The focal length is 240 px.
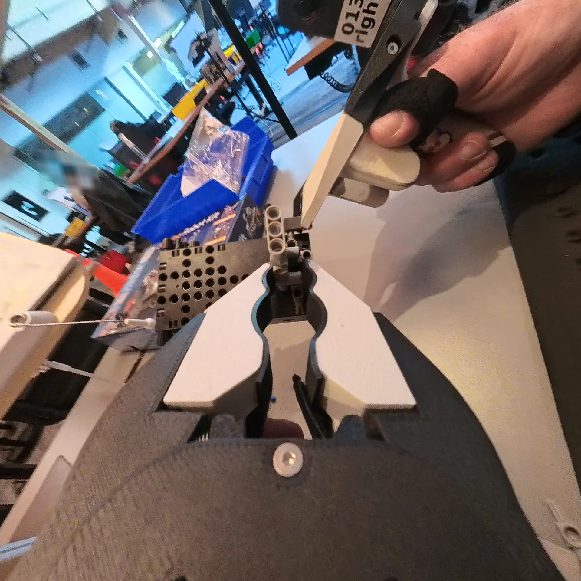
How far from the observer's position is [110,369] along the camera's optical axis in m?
0.47

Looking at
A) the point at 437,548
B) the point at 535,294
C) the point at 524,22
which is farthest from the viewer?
the point at 535,294

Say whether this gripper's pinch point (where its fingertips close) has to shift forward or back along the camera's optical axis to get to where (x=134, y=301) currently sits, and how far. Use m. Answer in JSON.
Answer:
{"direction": "forward", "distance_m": 0.263}

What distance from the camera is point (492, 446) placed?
5.5 cm

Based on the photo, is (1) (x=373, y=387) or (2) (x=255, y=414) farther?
(2) (x=255, y=414)

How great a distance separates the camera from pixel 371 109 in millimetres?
135

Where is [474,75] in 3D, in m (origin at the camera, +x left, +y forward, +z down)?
(-0.097, 0.128, -0.113)

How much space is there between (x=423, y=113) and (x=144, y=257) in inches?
22.08

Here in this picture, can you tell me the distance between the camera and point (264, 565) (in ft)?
0.12

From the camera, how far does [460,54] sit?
0.412 ft

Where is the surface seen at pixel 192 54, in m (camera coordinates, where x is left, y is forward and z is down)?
(0.946, 2.363, -2.292)

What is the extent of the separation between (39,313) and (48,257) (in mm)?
61

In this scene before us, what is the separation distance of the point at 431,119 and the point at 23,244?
34.9cm

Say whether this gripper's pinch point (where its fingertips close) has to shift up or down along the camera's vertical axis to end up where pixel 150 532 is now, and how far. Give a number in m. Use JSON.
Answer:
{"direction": "down", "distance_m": 0.055}

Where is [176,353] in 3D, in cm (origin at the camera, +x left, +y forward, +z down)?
(3.6, 7.8, 2.0)

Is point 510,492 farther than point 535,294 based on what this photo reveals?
No

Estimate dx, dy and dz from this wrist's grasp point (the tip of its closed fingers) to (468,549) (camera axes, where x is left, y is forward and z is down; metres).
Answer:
(-0.028, -0.113, 0.057)

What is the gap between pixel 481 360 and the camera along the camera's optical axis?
0.525 ft

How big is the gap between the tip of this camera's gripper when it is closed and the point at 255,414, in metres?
0.15

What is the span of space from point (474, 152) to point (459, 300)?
10.1 centimetres

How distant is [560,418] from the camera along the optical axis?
5.00 inches

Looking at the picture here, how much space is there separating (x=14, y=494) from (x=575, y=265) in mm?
3067

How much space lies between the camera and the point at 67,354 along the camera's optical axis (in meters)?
1.08

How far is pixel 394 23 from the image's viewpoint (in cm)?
12.4

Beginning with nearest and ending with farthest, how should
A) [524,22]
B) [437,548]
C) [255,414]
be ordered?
1. [437,548]
2. [524,22]
3. [255,414]

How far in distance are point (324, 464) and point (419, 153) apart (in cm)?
20.5

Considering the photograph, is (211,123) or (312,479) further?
(211,123)
